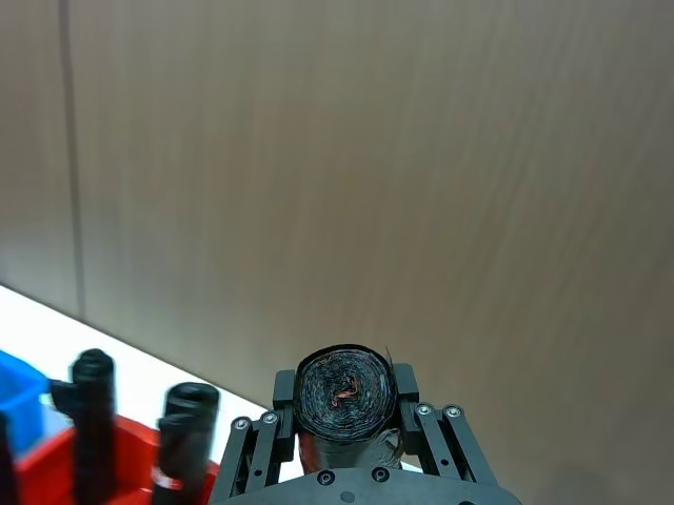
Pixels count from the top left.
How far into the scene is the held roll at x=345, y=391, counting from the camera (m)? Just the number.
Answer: 0.143
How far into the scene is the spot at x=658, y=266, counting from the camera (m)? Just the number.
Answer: 0.342
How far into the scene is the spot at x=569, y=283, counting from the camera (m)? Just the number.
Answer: 0.373
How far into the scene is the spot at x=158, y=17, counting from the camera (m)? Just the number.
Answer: 0.449
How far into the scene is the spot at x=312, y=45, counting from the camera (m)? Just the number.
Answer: 0.398
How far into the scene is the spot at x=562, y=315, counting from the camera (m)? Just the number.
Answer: 0.383
